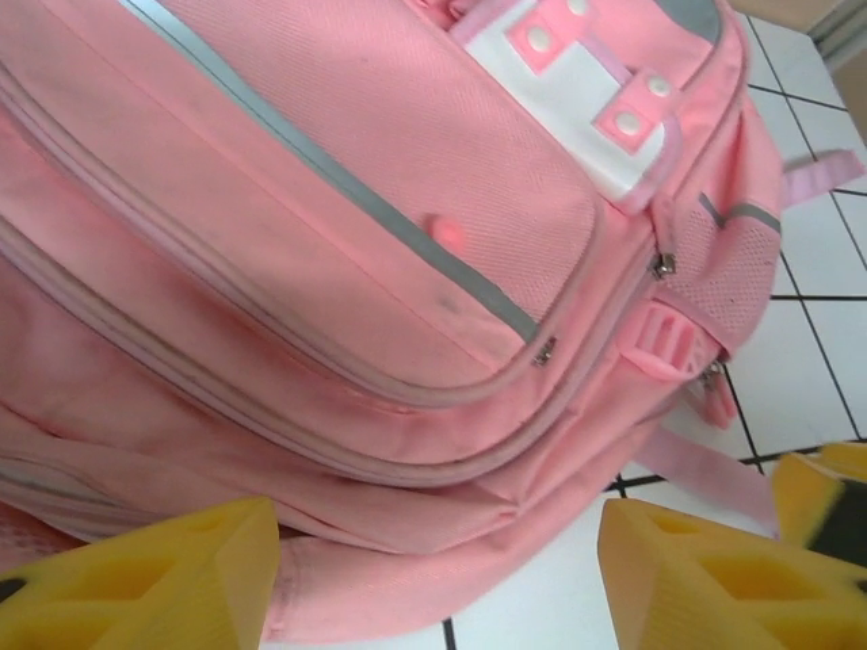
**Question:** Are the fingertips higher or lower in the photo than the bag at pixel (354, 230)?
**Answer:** Lower

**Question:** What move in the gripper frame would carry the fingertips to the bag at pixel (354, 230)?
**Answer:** Left: 1.1 inches / up: 0.9 inches / forward: 4.0 inches

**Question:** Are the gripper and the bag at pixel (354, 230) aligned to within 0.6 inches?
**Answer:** No

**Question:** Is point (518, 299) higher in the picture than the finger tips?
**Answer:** Yes

